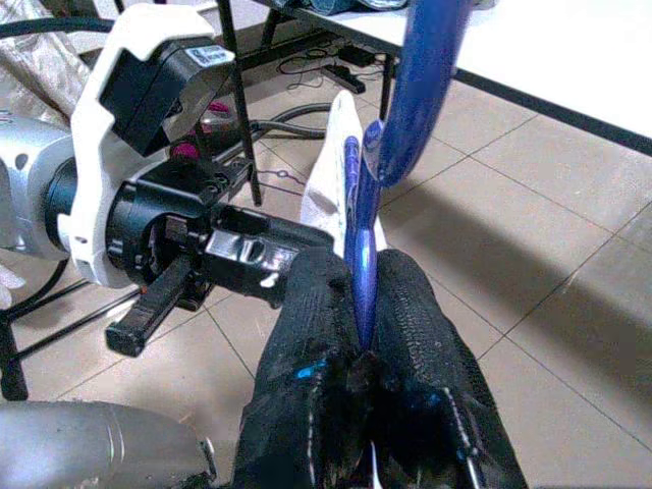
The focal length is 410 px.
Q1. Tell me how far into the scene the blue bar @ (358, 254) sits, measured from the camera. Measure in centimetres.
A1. 7.7cm

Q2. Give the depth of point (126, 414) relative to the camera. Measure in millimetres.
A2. 482mm

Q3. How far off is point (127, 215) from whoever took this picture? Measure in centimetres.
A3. 16.1cm

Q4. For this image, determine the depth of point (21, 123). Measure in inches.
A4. 7.1in

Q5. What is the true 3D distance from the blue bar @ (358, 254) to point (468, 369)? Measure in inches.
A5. 1.1in

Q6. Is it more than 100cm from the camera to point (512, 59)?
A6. nope

